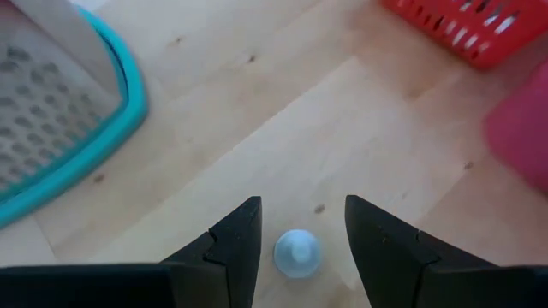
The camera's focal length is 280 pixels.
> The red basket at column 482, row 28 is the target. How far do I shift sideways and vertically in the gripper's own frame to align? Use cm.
right by 9.9, then up by 7.0
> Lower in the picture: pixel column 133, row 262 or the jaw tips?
pixel column 133, row 262
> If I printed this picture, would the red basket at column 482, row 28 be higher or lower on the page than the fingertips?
higher
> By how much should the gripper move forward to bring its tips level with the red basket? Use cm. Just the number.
6.4
